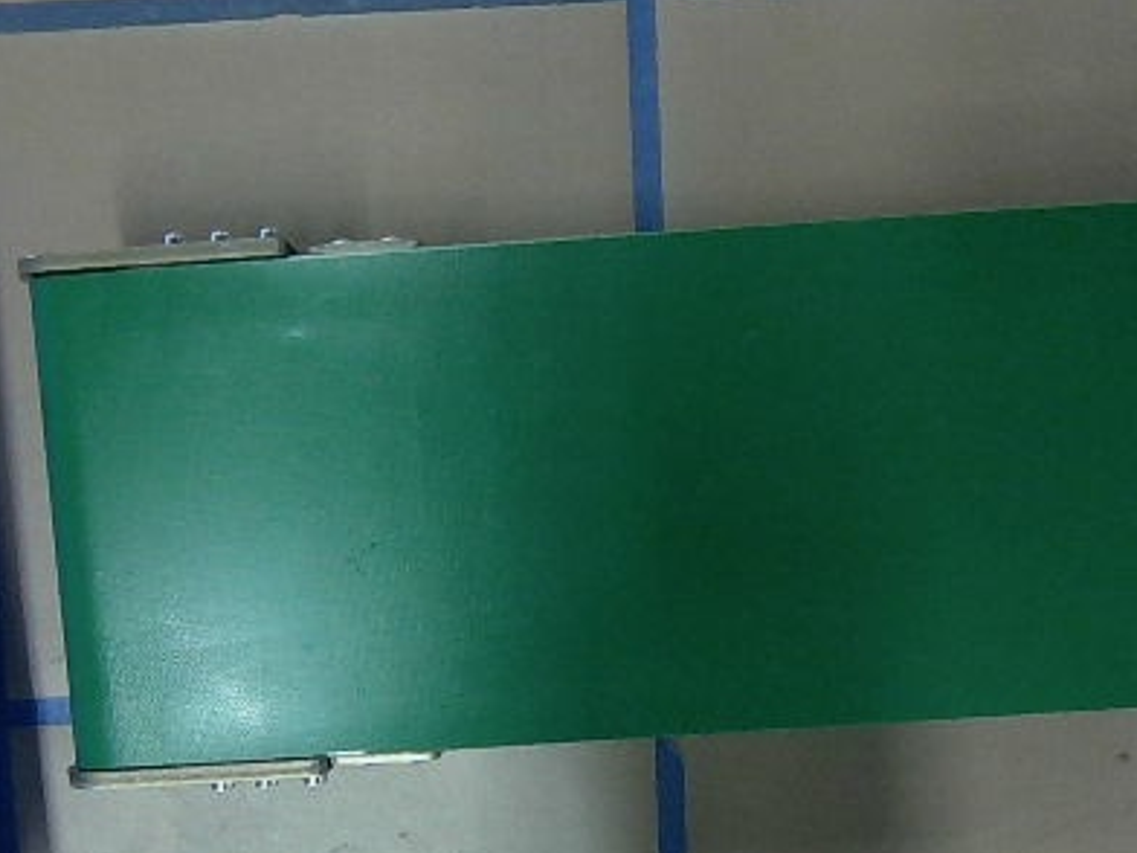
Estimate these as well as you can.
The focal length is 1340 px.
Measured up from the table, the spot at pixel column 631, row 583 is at 6.8cm.
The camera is 47.3cm above the table.
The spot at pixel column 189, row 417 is 6.9cm above the table.
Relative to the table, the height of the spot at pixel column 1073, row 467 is 6.7cm.
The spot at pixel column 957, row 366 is 6.8cm above the table.
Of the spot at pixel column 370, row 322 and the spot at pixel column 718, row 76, the spot at pixel column 370, row 322 is higher.
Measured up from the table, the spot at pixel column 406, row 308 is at 6.9cm.
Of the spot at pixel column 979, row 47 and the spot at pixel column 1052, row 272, the spot at pixel column 979, row 47 is lower.
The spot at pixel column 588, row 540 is 6.8cm above the table.
